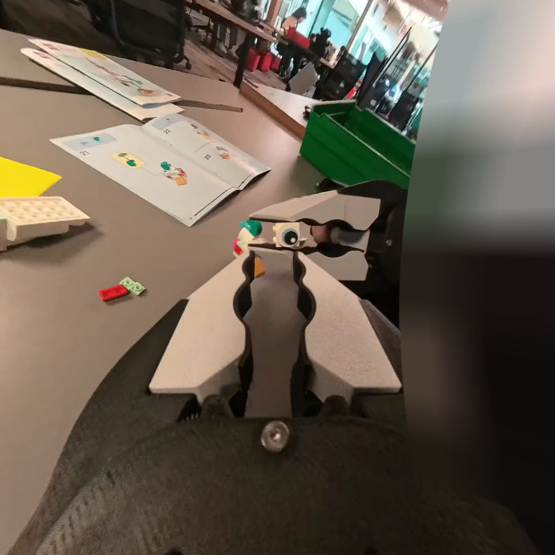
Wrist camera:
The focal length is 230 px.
Check which of the yellow sheet at (23, 177) and the grey table at (90, 344) is farther from the camera.
=> The yellow sheet.
The white eye brick at (287, 235) is less than 0.24 meters from camera, true?
=> Yes.
Estimate depth: the white plate at (38, 215).
=> 0.169 meters.
In the actual world, the open instruction booklet at (162, 168) is how far from pixel (380, 272)?
=> 0.284 meters.
How far from the camera would you say the open instruction booklet at (162, 168) is?
=> 0.292 meters.
The small model at (249, 236) — depth?
=> 0.235 meters.
Identify the one closer to the camera: the pale green plate at (133, 286) or pixel (273, 109).
=> The pale green plate at (133, 286).
